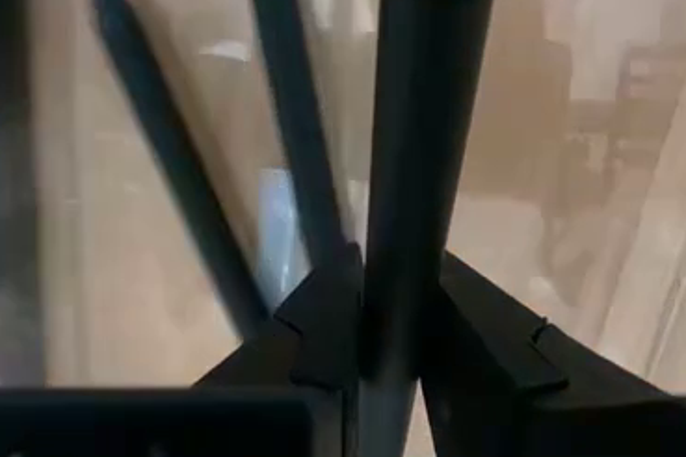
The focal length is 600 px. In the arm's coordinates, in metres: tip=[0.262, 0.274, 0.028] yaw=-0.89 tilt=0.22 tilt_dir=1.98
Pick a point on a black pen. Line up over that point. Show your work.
Black pen: pixel (426, 73)
Going straight down, the gripper lands at: (411, 216)
Gap right in the image ≈ 0.008 m
Gap up in the image ≈ 0.043 m
Image right, in the arm's axes = (cos(yaw), sin(yaw)) = (cos(-0.89), sin(-0.89)) = (0.629, -0.777)
Image up, in the arm's axes = (-sin(yaw), cos(yaw)) = (0.777, 0.629)
Move = gap right × image right + gap up × image up = 0.008 × (0.629, -0.777) + 0.043 × (0.777, 0.629) = (0.038, 0.021) m
New position = tip + move = (0.262, 0.274) + (0.038, 0.021) = (0.300, 0.295) m
Length of the move = √(0.038² + 0.021²) = 0.043 m
Already lined up (within 0.02 m)? 0.043 ≥ 0.02, so no
